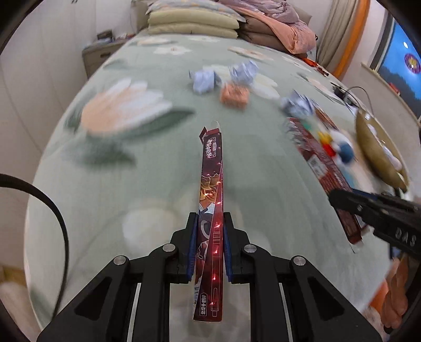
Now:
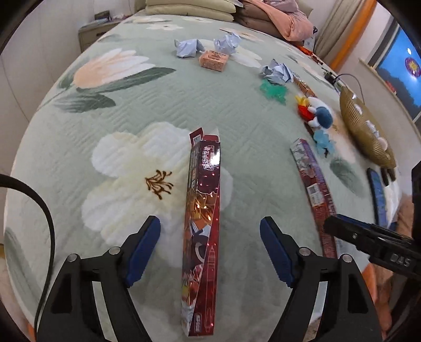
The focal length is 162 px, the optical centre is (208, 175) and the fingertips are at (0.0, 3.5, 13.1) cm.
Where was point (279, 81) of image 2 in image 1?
[302, 116]
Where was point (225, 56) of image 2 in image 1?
[246, 92]
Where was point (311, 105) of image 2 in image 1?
[333, 140]
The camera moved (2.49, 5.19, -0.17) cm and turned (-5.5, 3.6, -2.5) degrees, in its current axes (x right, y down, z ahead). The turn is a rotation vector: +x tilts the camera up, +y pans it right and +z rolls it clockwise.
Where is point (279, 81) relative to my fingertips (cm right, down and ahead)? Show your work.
Match in image 1: (302, 116)
Lens distortion: too large to triangulate
Estimated depth ≈ 24.0 cm
Right of the camera ≈ 13.0 cm
Down from the camera ≈ -17.2 cm
From the fingertips = (right, down, depth) − fingertips = (13.0, -17.2, 24.0) − (0.0, 3.5, 13.1) = (13.0, -20.7, 10.9) cm
Would closing now pinch that exact spot? no
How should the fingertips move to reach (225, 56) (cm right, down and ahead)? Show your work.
Match in image 1: (246, 92)
Lens distortion: too large to triangulate
Estimated depth ≈ 23.2 cm
Right of the camera ≈ 2.9 cm
Down from the camera ≈ -21.3 cm
From the fingertips = (right, down, depth) − fingertips = (2.9, -21.3, 23.2) − (0.0, 3.5, 13.1) = (2.9, -24.8, 10.1) cm
Would closing now pinch that exact spot? no
